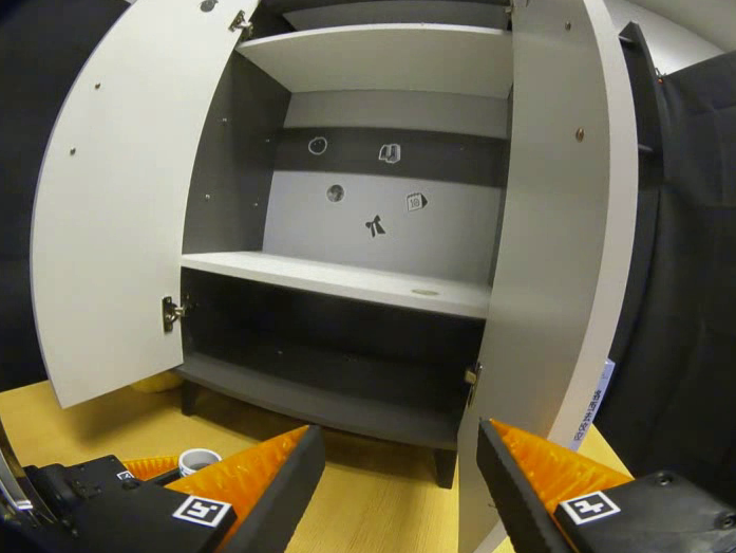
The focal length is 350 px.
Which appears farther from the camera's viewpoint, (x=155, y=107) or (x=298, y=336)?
(x=298, y=336)

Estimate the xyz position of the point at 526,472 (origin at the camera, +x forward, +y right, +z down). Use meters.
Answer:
(0.089, 0.053, 0.077)

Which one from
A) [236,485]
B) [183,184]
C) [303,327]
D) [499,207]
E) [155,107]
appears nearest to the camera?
[236,485]

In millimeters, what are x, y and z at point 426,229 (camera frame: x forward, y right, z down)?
(637, 111, -102)

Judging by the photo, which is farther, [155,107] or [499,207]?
[499,207]

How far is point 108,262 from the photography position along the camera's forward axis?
1.142 ft

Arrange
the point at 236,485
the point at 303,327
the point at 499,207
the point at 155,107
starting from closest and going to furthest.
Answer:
the point at 236,485, the point at 155,107, the point at 499,207, the point at 303,327

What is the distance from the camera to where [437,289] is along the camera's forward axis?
48.4 centimetres

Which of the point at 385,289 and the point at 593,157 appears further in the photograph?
the point at 385,289

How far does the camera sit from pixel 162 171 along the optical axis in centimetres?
40.0

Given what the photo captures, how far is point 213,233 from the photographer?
0.56 meters

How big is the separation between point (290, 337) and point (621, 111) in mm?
765

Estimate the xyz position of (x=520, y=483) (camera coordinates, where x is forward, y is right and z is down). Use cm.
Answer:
(8.2, 4.8, 7.7)

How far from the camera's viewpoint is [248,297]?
72.0 centimetres

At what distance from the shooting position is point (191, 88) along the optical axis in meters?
0.39

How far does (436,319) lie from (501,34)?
1.973 ft

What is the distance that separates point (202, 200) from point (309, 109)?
351 millimetres

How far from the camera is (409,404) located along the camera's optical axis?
1.808 feet

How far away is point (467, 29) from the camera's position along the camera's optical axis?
0.35 metres

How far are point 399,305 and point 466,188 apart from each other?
331mm

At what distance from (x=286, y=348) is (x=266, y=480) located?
2.069 ft

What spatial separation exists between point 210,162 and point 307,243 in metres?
0.28

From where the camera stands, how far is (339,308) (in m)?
0.72
